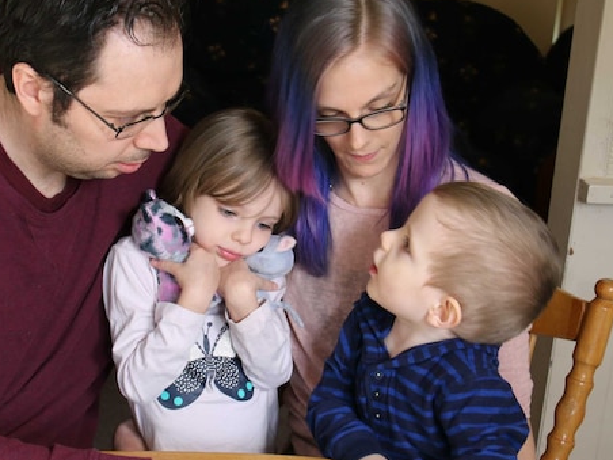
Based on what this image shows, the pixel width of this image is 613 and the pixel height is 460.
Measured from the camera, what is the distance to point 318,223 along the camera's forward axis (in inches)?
61.5

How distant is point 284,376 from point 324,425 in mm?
181

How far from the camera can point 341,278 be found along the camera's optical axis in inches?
63.3

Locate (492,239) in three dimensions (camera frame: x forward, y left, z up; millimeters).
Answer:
(1256, -232, -12)

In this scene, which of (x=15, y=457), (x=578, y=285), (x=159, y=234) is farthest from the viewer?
(x=578, y=285)

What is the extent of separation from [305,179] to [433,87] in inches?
9.3

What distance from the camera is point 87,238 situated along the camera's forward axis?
1448 mm

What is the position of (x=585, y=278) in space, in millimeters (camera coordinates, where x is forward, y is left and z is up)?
(2092, -574, -101)

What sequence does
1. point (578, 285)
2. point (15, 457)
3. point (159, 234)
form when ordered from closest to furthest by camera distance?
1. point (15, 457)
2. point (159, 234)
3. point (578, 285)

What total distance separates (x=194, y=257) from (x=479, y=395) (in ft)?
1.49

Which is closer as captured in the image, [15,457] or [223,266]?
[15,457]

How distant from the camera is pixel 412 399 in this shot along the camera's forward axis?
52.0 inches

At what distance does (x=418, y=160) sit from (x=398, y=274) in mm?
285

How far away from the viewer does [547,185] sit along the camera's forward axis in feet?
13.0

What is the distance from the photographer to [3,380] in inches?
54.6

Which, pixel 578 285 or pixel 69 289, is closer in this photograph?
pixel 69 289

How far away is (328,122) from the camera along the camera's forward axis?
1464 millimetres

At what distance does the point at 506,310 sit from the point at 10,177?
2.22ft

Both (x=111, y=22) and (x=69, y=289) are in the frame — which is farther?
(x=69, y=289)

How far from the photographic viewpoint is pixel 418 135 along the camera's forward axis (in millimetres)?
1504

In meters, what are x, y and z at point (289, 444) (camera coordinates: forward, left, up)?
(1.84, 0.03, -0.40)

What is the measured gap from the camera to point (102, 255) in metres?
1.47

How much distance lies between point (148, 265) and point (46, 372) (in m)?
0.22
